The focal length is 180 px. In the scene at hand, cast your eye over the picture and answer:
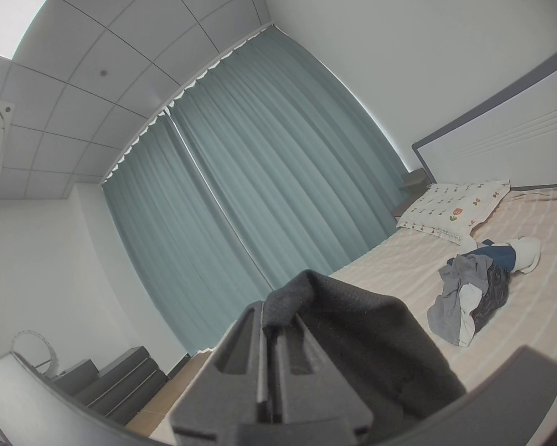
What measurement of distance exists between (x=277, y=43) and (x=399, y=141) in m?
1.67

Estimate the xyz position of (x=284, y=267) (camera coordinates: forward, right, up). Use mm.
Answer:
(1787, 62, -436)

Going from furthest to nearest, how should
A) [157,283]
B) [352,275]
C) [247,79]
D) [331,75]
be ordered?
[157,283] > [247,79] > [331,75] > [352,275]

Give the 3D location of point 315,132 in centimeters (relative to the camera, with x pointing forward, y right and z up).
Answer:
(159.7, 35.5, 83.2)

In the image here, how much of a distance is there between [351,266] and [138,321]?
248.2cm

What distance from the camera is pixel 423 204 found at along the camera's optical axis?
1069 millimetres

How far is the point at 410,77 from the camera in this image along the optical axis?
77.0cm

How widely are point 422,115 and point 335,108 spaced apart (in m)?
0.84

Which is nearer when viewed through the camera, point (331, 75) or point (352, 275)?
point (352, 275)

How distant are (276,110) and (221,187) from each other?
0.95 metres

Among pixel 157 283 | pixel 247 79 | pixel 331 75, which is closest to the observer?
pixel 331 75

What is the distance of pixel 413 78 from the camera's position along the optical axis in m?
0.76

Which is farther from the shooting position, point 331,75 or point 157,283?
point 157,283

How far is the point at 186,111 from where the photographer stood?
1.77m

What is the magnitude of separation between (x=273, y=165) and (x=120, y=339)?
9.326 feet

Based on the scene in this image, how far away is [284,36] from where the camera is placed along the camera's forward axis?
1495 millimetres

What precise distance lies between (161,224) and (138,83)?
163.2 cm

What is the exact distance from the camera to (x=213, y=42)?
4.563 feet

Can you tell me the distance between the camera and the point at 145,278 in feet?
6.92

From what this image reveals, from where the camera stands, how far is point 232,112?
1.69 meters

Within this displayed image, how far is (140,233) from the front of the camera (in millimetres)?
2048

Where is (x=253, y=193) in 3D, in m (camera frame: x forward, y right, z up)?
(1.751, -0.238, 0.283)
